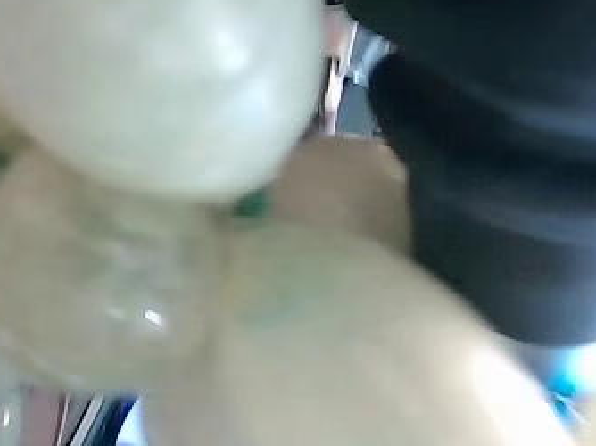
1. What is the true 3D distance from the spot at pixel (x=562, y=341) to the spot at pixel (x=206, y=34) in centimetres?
5.8
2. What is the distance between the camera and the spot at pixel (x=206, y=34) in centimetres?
6.0
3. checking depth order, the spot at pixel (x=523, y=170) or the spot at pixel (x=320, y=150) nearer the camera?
spot at pixel (x=523, y=170)
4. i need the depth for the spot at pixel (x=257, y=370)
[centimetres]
7.3
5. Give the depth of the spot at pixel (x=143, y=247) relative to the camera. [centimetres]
7.1
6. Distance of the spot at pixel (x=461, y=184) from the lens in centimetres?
6.2
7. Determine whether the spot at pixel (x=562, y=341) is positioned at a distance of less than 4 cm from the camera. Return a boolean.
False
